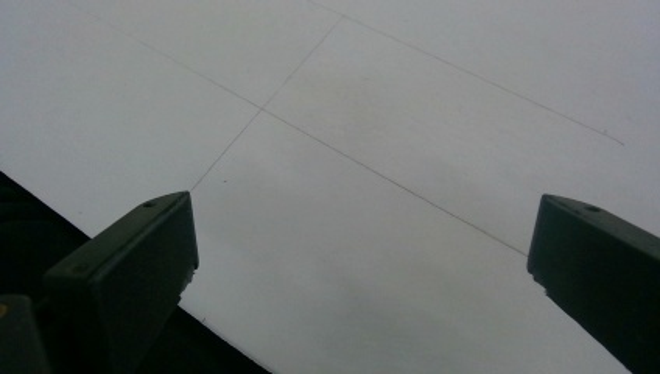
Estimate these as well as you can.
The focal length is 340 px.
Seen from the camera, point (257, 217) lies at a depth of 0.176 m.
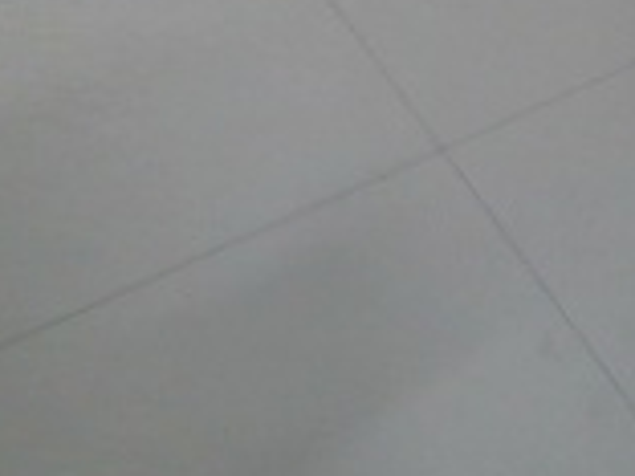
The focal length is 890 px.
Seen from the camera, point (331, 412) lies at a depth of 0.189 m.
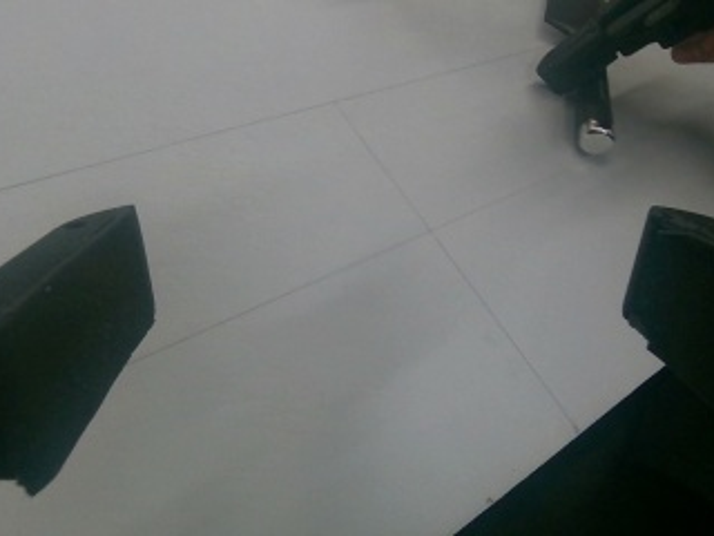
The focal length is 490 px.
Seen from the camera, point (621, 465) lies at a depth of 0.192 m.
